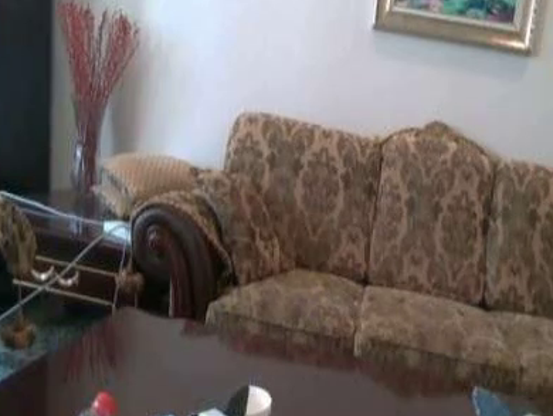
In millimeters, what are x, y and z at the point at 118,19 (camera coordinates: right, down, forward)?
(-820, -743, 2594)

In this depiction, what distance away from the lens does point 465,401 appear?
101.5 cm

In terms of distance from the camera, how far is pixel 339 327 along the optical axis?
158.1 cm

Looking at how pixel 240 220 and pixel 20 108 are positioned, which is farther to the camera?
pixel 20 108

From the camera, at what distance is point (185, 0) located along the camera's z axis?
2.60m

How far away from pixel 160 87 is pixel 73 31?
1.482ft

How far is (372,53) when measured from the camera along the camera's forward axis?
2.39 m

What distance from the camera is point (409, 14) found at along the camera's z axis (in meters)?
2.33

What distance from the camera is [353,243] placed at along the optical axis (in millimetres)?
2117

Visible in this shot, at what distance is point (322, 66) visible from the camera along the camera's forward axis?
245.4cm

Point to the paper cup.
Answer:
(250, 406)

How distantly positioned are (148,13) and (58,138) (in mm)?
752

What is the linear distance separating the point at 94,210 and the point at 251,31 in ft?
3.43

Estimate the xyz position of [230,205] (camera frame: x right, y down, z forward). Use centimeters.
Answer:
(-17.2, -0.7, 183.7)

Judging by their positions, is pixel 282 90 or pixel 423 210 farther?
pixel 282 90

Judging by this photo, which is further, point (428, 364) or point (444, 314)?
point (444, 314)

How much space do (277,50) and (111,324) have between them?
1.62 metres

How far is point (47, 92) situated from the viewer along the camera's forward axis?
9.038ft
